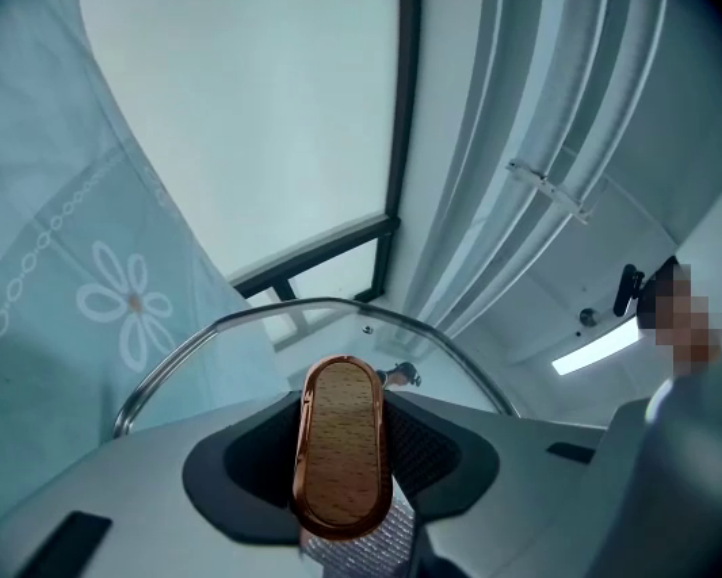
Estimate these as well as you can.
**Which is nearest the camera out of the point at (340,133) and the point at (439,287)? Tell me briefly.**
It looks like the point at (340,133) is nearer.

**Which is nearest the camera out of the point at (508,324) and the point at (468,194)? Tell me briefly.**
It looks like the point at (468,194) is nearer.

**Which is nearest the camera out of the point at (421,178) and the point at (455,452)? Tell me briefly.**
It looks like the point at (455,452) is nearer.

**3m — is the point at (375,298) closer than that to the camera? Yes or no?**
Yes

**Calculate the distance from the point at (340,133) to the point at (468,194). No need to be exact. Tell me briefly.**
~0.78m

